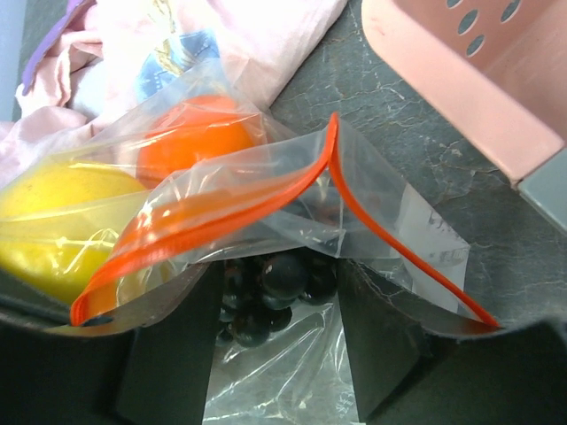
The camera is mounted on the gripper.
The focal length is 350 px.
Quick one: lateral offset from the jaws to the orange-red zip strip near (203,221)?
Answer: 24mm to the left
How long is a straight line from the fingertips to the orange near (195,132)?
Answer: 71mm
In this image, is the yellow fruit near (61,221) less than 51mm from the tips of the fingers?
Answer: No
